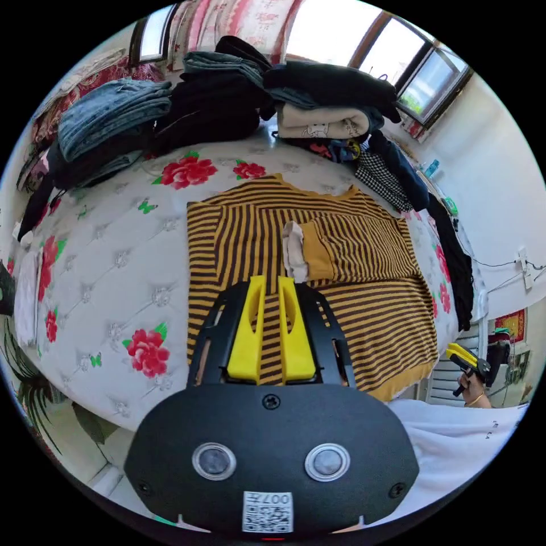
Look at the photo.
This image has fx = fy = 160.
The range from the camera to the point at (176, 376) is 0.191 metres.
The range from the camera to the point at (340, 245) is 0.310 metres.
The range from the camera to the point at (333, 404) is 0.044 metres.
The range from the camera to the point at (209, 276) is 0.243 metres.
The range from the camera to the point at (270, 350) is 0.236 metres.
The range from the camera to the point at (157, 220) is 0.266 metres.
